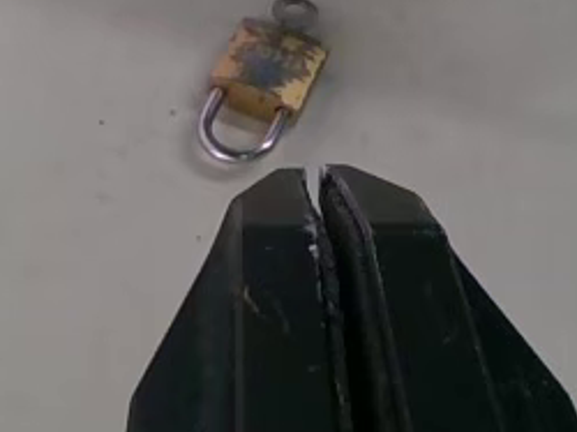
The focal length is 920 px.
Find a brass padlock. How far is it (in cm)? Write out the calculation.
Location: (266, 72)
Edges: (223, 56), (304, 104)
Span in the image = √((304 − 223)² + (104 − 56)²) = 94 px
Real span ≈ 2.3 cm
Depth = focal length × real span ÷ span in the image = 920 × 2.3 ÷ 94 = 22.5 cm
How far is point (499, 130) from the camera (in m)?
0.217
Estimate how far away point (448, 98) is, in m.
0.222
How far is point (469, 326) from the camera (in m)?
0.068
